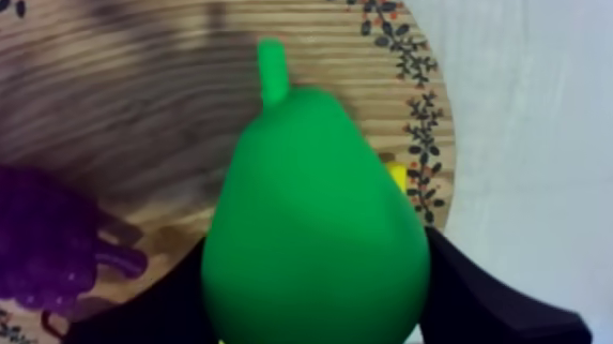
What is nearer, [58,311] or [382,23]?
[58,311]

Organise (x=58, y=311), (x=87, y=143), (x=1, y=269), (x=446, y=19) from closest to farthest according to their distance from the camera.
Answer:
(x=1, y=269) → (x=58, y=311) → (x=87, y=143) → (x=446, y=19)

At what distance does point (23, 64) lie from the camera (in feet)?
0.525

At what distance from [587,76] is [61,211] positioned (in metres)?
0.372

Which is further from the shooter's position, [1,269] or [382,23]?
[382,23]

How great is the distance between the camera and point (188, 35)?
0.599 feet

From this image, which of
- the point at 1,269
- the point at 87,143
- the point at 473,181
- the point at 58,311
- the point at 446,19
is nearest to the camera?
the point at 1,269

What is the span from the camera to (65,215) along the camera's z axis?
159mm

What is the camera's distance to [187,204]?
0.215 m

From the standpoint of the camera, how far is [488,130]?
260mm

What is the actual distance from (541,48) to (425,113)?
0.119m

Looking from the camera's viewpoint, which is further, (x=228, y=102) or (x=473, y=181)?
(x=473, y=181)

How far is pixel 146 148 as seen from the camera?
19.8cm

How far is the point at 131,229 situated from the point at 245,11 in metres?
0.130

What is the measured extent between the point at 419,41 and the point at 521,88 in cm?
10.4

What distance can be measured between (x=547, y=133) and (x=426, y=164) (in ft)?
0.408

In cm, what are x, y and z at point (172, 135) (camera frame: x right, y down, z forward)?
(-6.7, -1.8, 19.9)

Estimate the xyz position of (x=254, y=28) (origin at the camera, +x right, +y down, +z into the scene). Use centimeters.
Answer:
(-2.5, -6.8, 18.9)

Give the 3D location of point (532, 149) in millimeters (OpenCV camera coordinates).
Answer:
(170, -17, 279)

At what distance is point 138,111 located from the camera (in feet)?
0.623

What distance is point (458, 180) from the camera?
0.265m

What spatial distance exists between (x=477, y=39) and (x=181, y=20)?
0.176 metres

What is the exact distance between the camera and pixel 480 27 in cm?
23.3
